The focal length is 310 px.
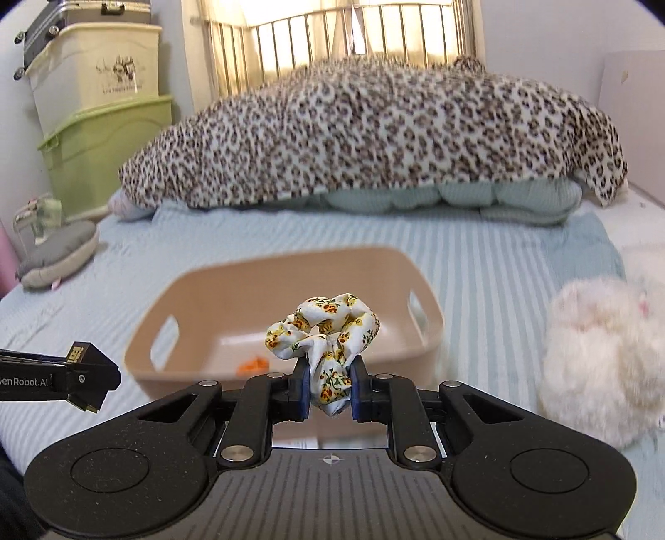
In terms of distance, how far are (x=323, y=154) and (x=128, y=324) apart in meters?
0.56

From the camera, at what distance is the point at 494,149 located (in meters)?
0.56

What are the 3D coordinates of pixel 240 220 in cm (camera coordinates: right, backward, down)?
(-24.6, -78.9, -18.9)

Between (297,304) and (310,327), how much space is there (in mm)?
275

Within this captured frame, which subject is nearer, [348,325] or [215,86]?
[348,325]

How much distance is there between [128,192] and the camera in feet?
2.87

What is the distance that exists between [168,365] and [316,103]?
2.162 ft

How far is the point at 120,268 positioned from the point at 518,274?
2.826 feet

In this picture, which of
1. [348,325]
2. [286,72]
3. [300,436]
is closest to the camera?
[348,325]

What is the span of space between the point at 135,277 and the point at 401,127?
26.57 inches

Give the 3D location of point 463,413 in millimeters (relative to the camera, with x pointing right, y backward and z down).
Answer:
(34, -71, 32)

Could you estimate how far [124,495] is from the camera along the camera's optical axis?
0.123 feet

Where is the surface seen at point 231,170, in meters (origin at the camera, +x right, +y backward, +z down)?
(-0.280, -0.787, -0.336)

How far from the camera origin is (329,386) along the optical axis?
0.12 m

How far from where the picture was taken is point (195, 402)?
0.255ft

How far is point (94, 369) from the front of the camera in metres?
0.14

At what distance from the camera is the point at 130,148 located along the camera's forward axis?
1.08 meters

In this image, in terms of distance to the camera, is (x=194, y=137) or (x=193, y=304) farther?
(x=194, y=137)

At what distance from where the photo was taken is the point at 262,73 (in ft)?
5.52

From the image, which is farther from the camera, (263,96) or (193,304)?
(263,96)

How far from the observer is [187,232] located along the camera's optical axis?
30.73 inches

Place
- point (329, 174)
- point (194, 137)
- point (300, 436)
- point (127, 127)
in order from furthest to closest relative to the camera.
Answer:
point (127, 127), point (194, 137), point (329, 174), point (300, 436)

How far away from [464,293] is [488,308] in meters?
0.05
